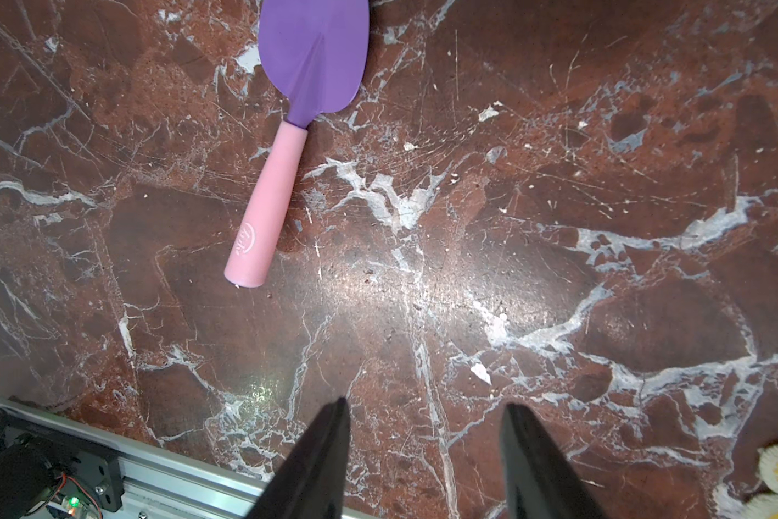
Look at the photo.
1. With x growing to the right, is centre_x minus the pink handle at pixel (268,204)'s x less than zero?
no
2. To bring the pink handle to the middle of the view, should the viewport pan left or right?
left
